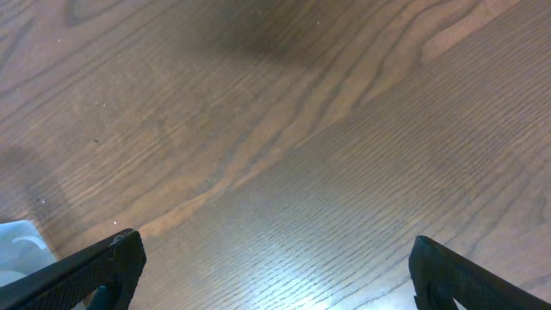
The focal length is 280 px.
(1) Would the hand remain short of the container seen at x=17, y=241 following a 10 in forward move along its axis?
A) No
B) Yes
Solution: A)
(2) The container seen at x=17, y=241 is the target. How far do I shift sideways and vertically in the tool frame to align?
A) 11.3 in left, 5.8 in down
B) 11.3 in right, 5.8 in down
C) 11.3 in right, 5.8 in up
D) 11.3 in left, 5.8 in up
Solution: A)
